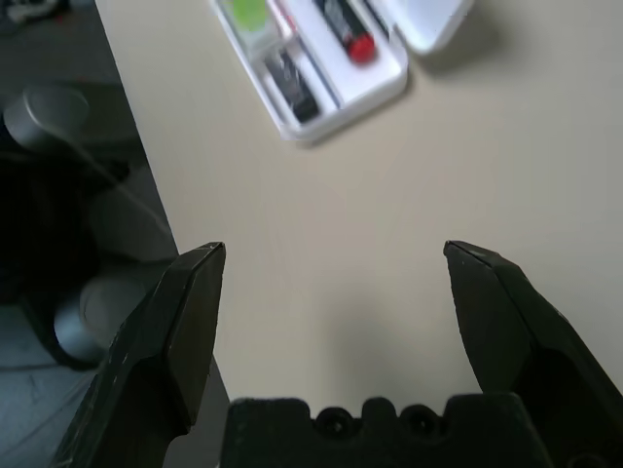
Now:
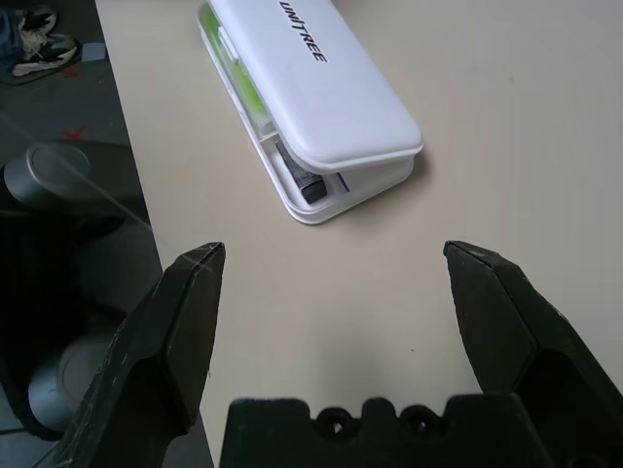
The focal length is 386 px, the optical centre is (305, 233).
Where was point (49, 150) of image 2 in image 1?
[45, 93]
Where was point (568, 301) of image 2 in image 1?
[565, 208]
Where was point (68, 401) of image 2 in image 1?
[93, 335]
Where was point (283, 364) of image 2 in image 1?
[282, 279]
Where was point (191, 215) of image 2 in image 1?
[185, 142]
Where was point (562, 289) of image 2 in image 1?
[559, 195]
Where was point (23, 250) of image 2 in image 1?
[33, 194]
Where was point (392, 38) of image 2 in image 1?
out of view
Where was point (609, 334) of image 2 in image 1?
[605, 238]
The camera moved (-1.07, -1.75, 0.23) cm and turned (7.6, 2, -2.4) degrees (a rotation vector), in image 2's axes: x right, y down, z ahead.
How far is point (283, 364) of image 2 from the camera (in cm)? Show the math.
Match in image 1: (282, 279)
Lens distortion: small
With the camera's turn undone = (282, 279) rotated by (-7.6, -2, 2.4) degrees = (265, 331)
Shift in y = 331 - 364 = -33 px
Pixels from centre = 331 - 233 = 98 px
Depth = (focal length * move down - pixels from centre * move ahead) / shift = (386 * (-1.75) - 98 * 0.23) / (-33) = (-675.5 - 22.54) / (-33) = -698.04 / (-33) = 21.2 cm
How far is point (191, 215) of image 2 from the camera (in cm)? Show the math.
Match in image 1: (185, 142)
Lens distortion: small
With the camera's turn undone = (185, 142) rotated by (-7.6, -2, 2.4) degrees = (176, 189)
Shift in y = 189 - 215 = -26 px
Pixels from centre = 189 - 233 = -44 px
Depth = (focal length * move down - pixels from centre * move ahead) / shift = (386 * (-1.75) - (-44) * 0.23) / (-26) = (-675.5 - (-10.12)) / (-26) = -665.38 / (-26) = 25.6 cm
